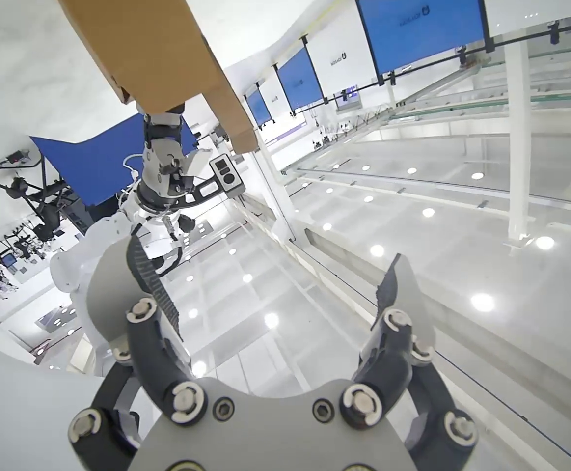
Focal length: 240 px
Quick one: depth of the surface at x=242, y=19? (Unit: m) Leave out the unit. 0.406
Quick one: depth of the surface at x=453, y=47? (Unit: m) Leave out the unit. 2.333
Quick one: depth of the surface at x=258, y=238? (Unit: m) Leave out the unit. 8.543
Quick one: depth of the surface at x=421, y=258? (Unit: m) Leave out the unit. 4.488
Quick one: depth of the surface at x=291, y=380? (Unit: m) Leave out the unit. 4.527
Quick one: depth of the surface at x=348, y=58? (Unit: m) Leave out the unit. 3.399
